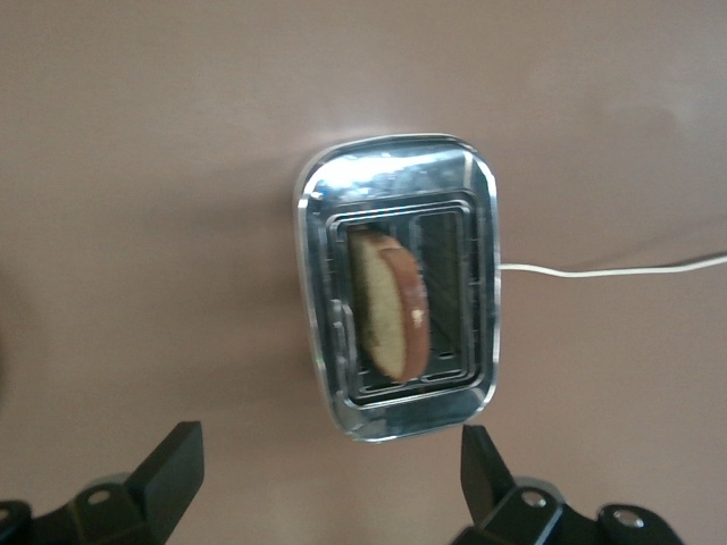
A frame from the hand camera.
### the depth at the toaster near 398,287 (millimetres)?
290 mm

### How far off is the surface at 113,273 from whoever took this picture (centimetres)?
47.6 cm

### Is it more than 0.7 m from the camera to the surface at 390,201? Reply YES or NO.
NO

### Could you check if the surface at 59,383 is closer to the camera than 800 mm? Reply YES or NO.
YES

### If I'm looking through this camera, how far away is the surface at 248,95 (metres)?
0.452 m

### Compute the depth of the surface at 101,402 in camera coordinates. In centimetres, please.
51.1 cm

